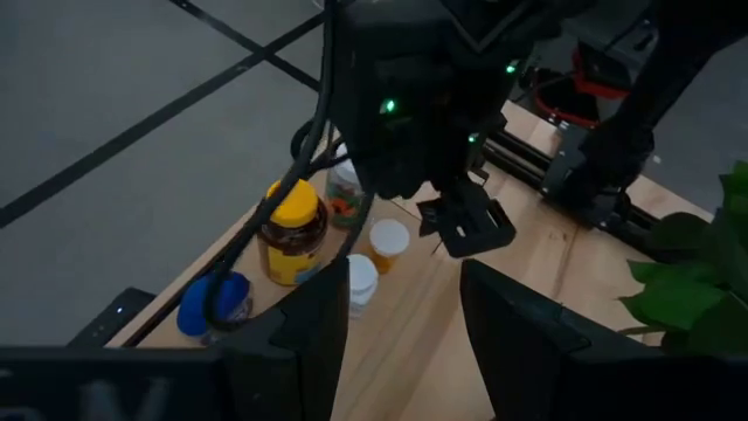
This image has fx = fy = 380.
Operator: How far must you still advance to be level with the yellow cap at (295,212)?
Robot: Roughly 22.8 centimetres
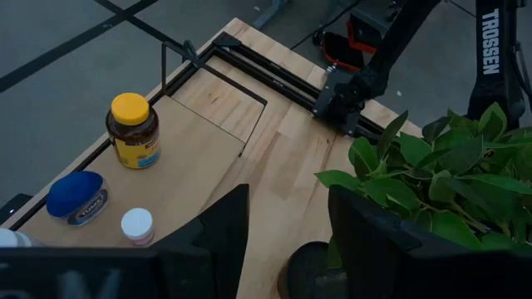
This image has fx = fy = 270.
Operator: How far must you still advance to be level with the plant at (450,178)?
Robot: Roughly 6.9 centimetres
